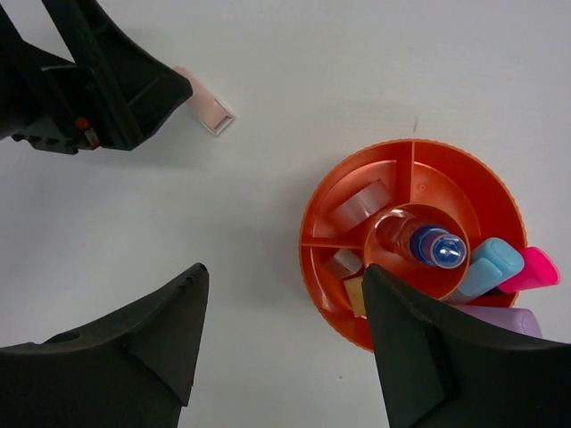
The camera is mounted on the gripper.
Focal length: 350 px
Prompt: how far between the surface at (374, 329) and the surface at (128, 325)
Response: 8.6cm.

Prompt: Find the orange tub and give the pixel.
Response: (315, 214)

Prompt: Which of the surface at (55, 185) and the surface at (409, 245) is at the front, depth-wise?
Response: The surface at (409, 245).

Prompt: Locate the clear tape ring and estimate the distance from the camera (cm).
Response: No clear tape ring in this image.

